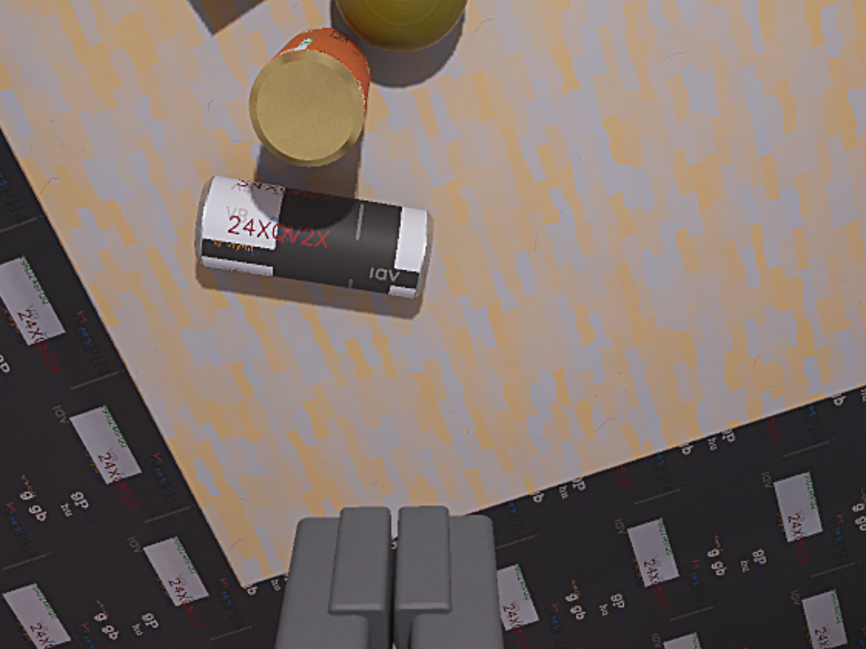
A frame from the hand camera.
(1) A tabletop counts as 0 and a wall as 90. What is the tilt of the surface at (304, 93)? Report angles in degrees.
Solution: 0
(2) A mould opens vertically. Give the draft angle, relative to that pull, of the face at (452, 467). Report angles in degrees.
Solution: 90
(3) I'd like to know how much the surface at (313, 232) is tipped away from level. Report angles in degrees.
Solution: 23
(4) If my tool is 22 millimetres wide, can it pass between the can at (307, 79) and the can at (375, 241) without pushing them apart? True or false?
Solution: true
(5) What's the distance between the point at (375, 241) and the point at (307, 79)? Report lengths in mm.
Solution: 133
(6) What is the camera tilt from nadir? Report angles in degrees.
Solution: 21
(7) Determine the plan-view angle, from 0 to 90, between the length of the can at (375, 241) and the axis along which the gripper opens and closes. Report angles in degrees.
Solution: 11
